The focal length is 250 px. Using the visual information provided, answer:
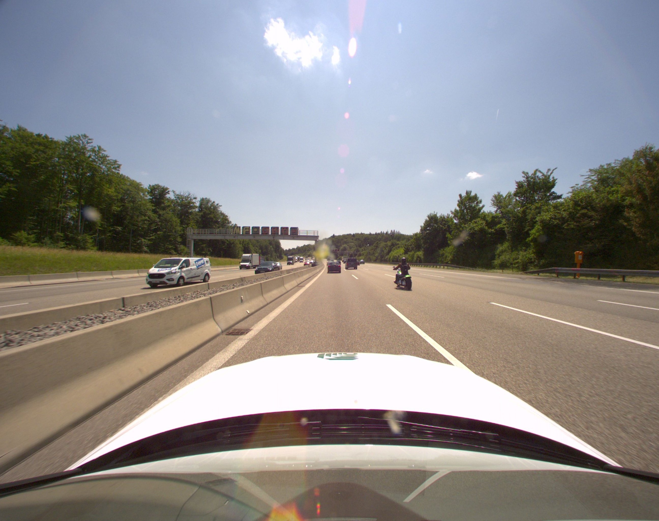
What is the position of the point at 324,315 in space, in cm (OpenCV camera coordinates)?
(-27, 156, 693)

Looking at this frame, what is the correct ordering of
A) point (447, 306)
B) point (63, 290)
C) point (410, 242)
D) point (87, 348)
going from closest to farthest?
1. point (87, 348)
2. point (447, 306)
3. point (63, 290)
4. point (410, 242)

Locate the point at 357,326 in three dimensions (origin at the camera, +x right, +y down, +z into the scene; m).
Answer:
(0.55, 1.59, 5.91)

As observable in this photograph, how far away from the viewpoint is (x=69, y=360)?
8.04 ft

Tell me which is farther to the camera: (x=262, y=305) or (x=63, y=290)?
(x=63, y=290)

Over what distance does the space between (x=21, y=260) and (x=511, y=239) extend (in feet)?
188

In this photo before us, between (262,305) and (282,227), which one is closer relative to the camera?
(262,305)

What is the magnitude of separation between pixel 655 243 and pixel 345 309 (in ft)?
82.6

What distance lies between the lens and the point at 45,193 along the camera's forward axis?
50.3 m

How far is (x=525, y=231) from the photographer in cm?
3147

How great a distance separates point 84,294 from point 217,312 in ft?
41.4

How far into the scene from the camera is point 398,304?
8388 millimetres

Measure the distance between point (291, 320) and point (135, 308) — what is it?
131 inches

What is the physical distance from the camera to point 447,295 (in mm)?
10034

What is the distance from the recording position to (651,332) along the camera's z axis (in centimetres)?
480

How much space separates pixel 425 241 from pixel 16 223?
79941mm

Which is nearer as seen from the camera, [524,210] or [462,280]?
[462,280]

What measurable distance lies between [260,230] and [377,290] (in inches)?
1554

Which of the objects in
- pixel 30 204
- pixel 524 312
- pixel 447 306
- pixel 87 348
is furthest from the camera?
pixel 30 204

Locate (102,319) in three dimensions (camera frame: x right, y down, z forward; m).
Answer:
(-3.99, 1.02, 4.25)

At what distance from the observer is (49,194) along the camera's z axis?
50638 mm

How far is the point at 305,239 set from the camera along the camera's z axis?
47.8 meters

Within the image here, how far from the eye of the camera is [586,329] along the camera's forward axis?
5098mm
